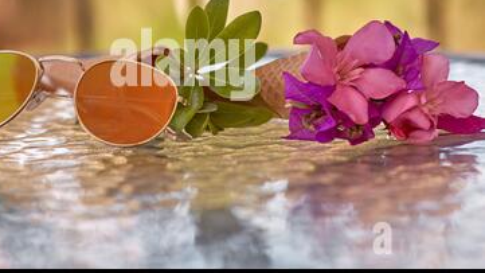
Determine the physical width of the sunglasses lens near (125,101). Answer: roughly 2.1 inches
I need the actual distance from the sunglasses lens near (125,101) to the waffle ice cream cone near (277,81), not the on-screen one. Answer: roughly 3.3 inches
If I'm looking through this camera, how far away is the sunglasses near (90,86)? Answer: roughly 32.5 inches
Determine the distance from the sunglasses near (90,86) to the sunglasses frame near (43,93). Answer: roughly 2.7 inches
